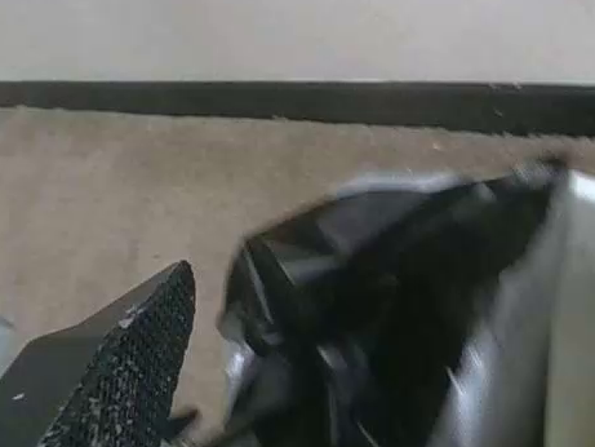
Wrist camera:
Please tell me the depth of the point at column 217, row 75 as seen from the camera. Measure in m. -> It's roughly 0.927 m from the lens.
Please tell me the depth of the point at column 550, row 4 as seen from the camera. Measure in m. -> It's roughly 0.567 m from the lens.
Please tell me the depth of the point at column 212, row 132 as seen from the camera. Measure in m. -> It's roughly 0.965 m from the lens.
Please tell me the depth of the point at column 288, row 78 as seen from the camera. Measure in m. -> It's roughly 0.848 m from the lens.
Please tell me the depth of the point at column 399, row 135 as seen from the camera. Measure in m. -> It's roughly 0.784 m from the lens.
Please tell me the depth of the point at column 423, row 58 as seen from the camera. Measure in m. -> It's roughly 0.701 m from the lens.
